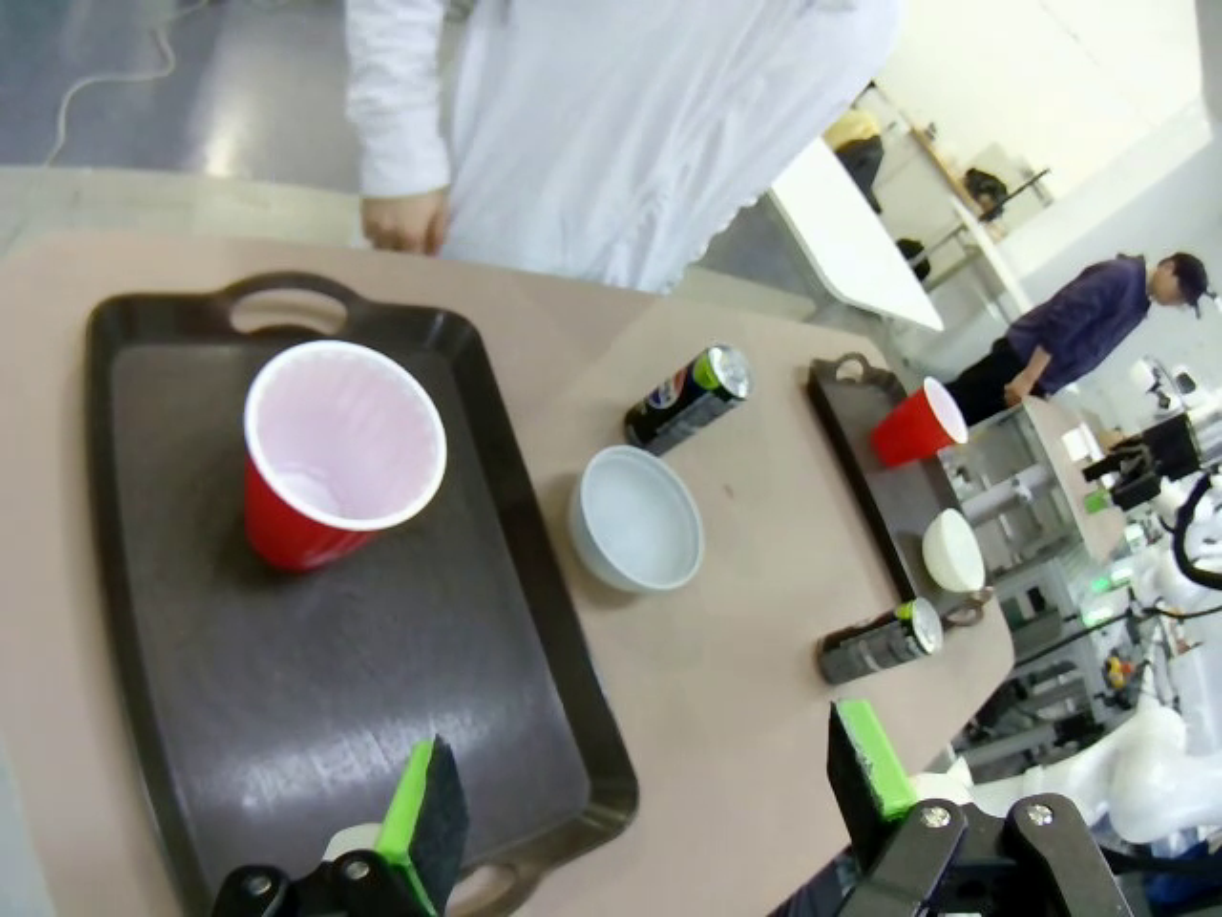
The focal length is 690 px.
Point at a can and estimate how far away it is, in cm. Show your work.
Position in the image: (715, 383)
Edge pixels: (671, 377), (704, 426)
Apparent span = √((704 − 671)² + (426 − 377)²) = 59 px
Physical span ≈ 4.8 cm
Depth = focal length × physical span / apparent span = 690 × 4.8 / 59 = 56.1 cm
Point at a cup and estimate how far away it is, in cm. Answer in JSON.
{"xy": [346, 434], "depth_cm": 36.9}
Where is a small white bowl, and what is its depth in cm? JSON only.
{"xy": [634, 516], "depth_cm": 54.8}
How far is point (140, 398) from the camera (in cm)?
34.5
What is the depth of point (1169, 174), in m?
2.40
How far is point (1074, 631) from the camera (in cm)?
176.3
